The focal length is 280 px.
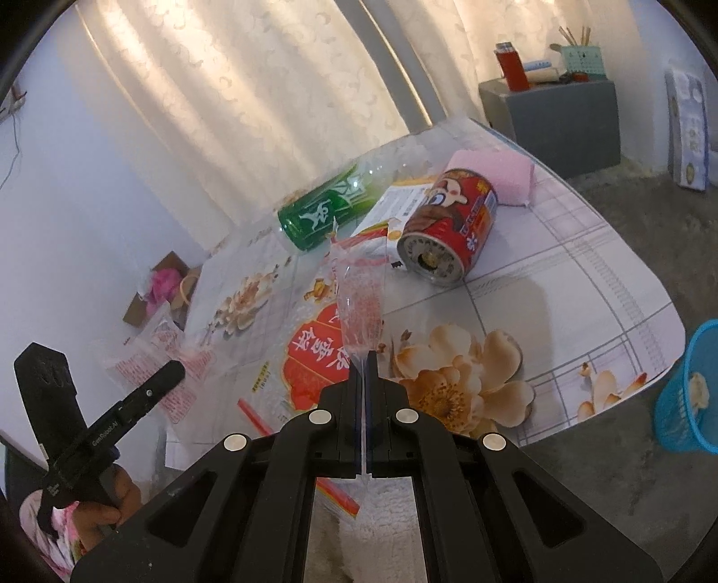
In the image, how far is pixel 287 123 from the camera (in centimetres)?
88.7

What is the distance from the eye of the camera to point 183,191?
97.3 cm

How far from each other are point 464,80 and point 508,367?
1048 millimetres

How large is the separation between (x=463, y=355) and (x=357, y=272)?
0.096 m

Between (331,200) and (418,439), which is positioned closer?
(418,439)

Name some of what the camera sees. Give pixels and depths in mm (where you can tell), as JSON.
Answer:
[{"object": "blue basket", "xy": [692, 390]}, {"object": "red can", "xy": [453, 233], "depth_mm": 184}, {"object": "red label", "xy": [318, 355], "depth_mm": 153}, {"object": "pink pack", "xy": [493, 174], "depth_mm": 251}, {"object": "grey cabinet", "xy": [555, 117], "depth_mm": 626}]

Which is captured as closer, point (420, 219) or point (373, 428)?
point (373, 428)

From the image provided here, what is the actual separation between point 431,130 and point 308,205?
29.9cm

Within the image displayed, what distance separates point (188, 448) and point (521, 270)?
0.398 meters

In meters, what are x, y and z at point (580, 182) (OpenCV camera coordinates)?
(0.816, -0.429, 0.756)

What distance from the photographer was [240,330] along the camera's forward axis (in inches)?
13.18

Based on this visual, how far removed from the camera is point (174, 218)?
3.089 feet

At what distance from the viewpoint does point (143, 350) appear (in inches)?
7.07

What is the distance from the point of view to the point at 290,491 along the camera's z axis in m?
0.048

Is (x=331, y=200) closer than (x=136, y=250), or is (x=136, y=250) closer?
(x=331, y=200)

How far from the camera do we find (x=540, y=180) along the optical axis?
24.3cm

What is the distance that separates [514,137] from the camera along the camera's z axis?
74.2 centimetres

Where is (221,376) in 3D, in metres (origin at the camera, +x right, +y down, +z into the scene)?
(-0.180, 0.100, 0.295)
